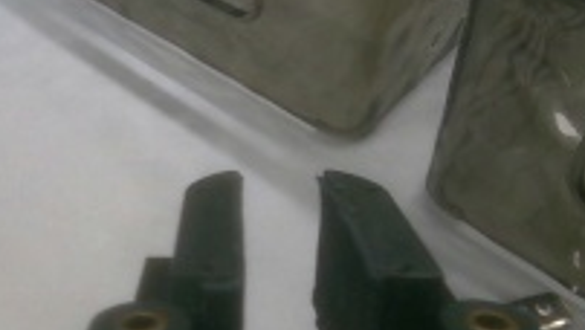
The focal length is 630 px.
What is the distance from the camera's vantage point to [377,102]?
0.620 feet

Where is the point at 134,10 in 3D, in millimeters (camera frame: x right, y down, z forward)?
(-57, -56, 223)

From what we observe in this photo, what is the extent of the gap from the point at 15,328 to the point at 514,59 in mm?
134

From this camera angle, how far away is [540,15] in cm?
12.1

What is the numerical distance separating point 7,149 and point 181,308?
148mm

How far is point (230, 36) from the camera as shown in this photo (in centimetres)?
19.3

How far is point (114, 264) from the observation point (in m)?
0.168

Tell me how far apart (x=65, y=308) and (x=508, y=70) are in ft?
0.395

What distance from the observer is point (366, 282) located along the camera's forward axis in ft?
0.251

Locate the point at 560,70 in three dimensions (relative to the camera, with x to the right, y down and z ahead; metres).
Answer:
(0.050, -0.018, 0.125)

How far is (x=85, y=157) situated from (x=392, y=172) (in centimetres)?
9.4

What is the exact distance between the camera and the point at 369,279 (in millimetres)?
76

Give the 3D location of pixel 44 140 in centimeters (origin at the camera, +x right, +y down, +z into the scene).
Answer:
(-8.0, -0.8, 19.7)

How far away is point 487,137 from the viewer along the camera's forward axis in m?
0.149

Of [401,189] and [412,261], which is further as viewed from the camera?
[401,189]

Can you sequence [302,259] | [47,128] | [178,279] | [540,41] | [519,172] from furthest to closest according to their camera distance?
1. [47,128]
2. [302,259]
3. [519,172]
4. [540,41]
5. [178,279]

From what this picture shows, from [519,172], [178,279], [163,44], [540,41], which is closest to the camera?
[178,279]

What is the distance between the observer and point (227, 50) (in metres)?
0.200

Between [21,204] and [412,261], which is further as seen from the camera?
[21,204]

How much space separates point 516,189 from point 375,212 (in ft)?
0.249

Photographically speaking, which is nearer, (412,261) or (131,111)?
(412,261)

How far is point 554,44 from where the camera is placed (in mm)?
122
